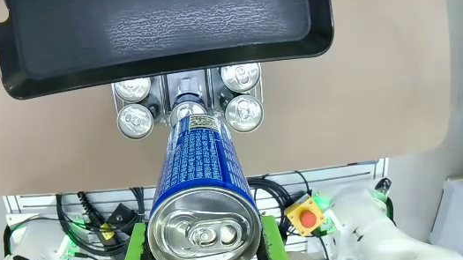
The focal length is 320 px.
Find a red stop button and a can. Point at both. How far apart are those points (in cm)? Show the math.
Red stop button: pixel (309, 220), depth ≈ 68.5 cm
Can: pixel (240, 78), depth ≈ 40.0 cm
Difference in the image plane ≈ 32.3 cm
Depth difference = 68.5 − 40.0 = 28.5 cm
Distance = √(difference in the image plane² + depth difference²) = √(32.3² + 28.5²) = 43.1 cm
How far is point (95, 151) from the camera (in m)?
0.589
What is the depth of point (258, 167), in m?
0.595
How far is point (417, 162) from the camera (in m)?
1.477
